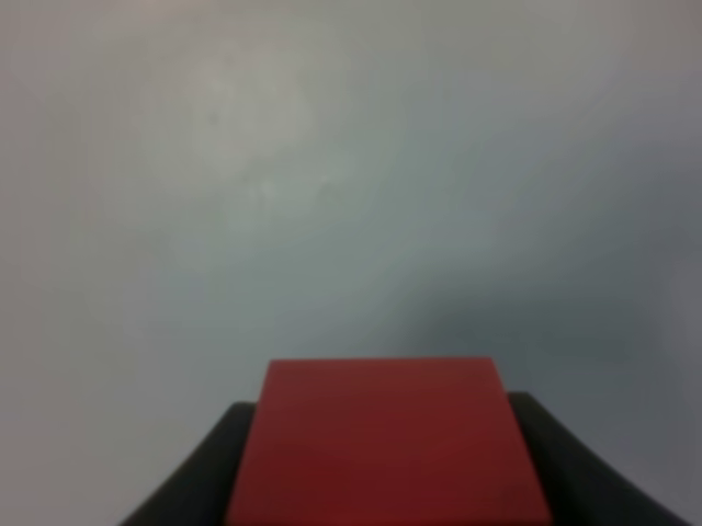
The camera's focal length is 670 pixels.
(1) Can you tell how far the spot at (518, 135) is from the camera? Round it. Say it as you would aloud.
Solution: twenty centimetres
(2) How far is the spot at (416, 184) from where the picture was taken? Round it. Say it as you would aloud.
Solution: twenty-one centimetres
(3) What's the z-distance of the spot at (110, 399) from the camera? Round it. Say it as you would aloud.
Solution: twenty-three centimetres
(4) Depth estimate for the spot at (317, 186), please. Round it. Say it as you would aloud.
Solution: twenty-one centimetres
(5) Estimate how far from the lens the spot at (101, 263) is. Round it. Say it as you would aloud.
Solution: twenty-two centimetres
